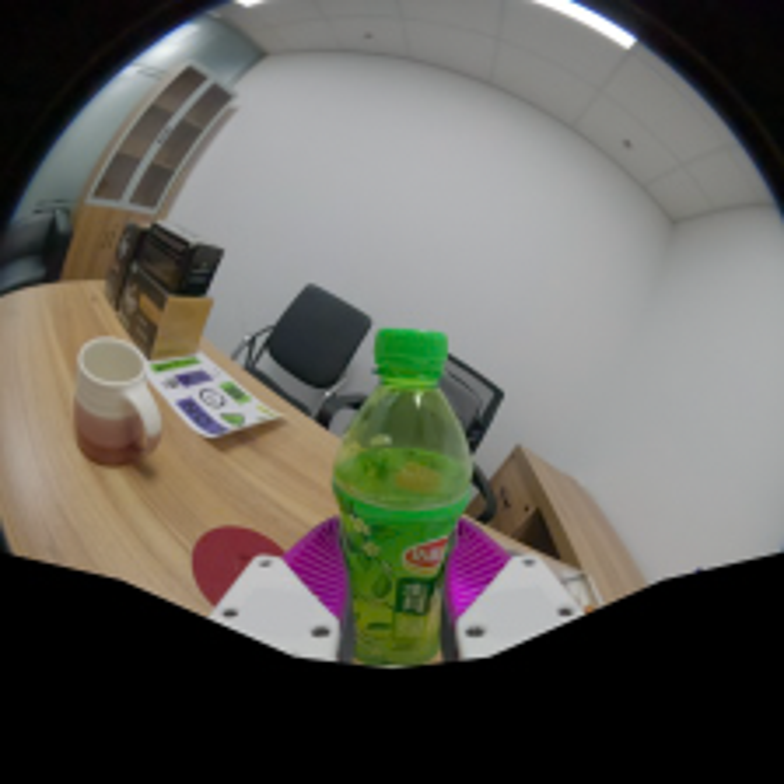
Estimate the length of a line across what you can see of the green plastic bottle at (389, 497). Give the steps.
True span ≈ 4.3 cm
Endpoints: (337, 497), (467, 497)
Span in the image = 467 - 337 = 130 px
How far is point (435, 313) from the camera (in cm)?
148.1
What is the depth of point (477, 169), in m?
1.291
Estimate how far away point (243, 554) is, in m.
0.190
